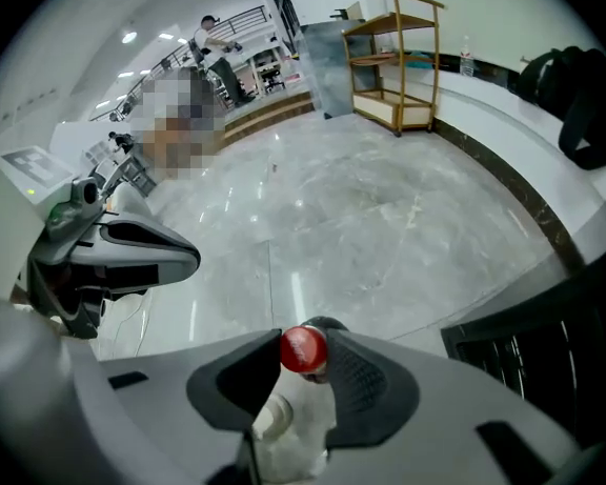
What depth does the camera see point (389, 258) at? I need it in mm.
It's roughly 423 millimeters from the lens.
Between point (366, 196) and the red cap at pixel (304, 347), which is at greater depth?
Point (366, 196) is the more distant one.
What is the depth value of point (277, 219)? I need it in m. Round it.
0.65 meters from the camera.
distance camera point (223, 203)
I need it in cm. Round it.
Its depth is about 88 centimeters.
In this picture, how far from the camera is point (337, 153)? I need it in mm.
Its depth is about 842 millimeters.
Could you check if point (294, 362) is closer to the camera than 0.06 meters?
nope
